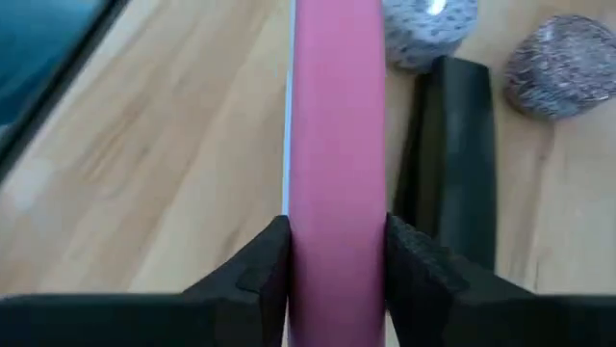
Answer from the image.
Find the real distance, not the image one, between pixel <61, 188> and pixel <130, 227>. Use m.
I get 0.048 meters.

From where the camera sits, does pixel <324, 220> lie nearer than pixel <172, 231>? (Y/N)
Y.

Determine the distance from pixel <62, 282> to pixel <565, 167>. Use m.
My estimate is 0.311 meters.

